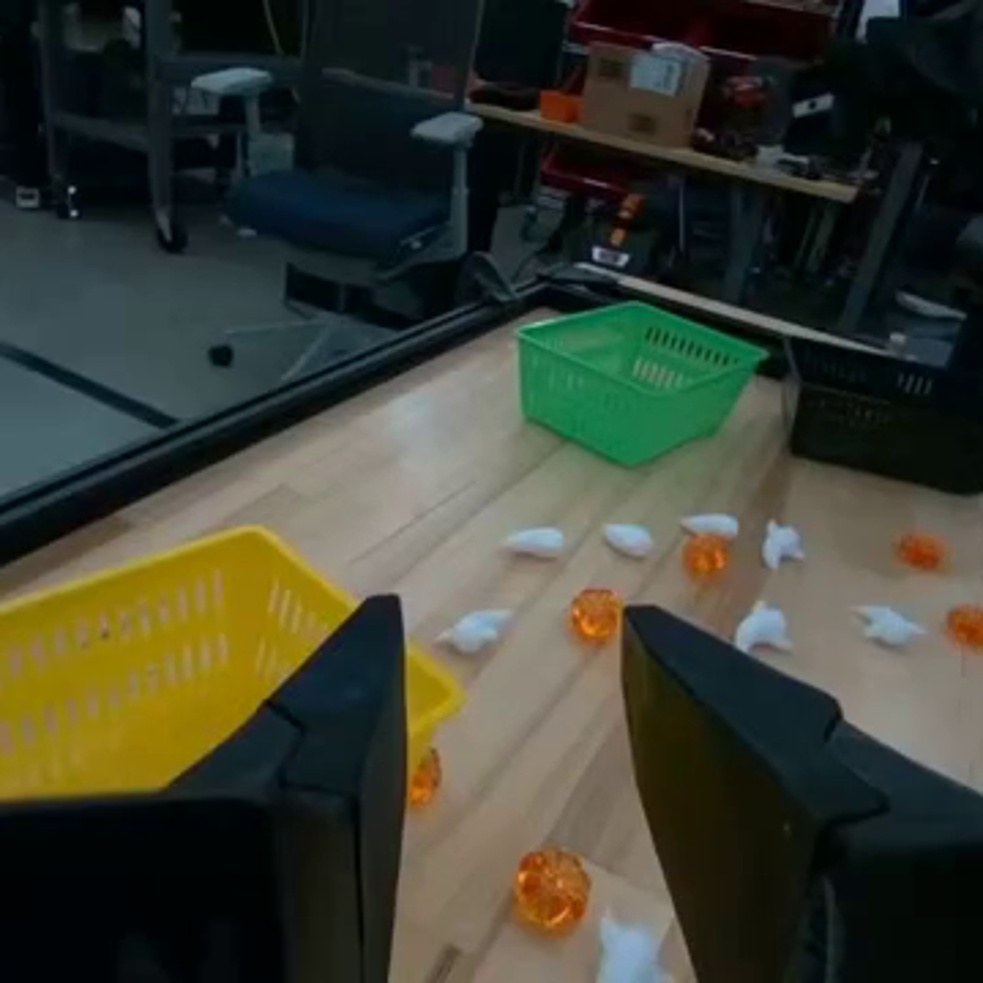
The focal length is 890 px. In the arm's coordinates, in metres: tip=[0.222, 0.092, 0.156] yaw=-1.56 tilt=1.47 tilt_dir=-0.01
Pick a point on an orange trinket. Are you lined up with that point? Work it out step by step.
Orange trinket: at (550, 888)
Where the gripper would land if lowered vertically: below the image
Gap right in the image ≈ 0.035 m
Gap up in the image ≈ 0.096 m
Image right, in the arm's axes = (cos(yaw), sin(yaw)) = (cos(-1.56), sin(-1.56)) = (0.011, -1.000)
Image up, in the arm's axes = (-sin(yaw), cos(yaw)) = (1.000, 0.011)
Move = gap right × image right + gap up × image up = 0.035 × (0.011, -1.000) + 0.096 × (1.000, 0.011) = (0.096, -0.034) m
New position = tip + move = (0.222, 0.092) + (0.096, -0.034) = (0.318, 0.058) m
Distance to move = √(0.096² + (-0.034)²) = 0.102 m
Lined up (within 0.02 m)? 0.102 ≥ 0.02, so no
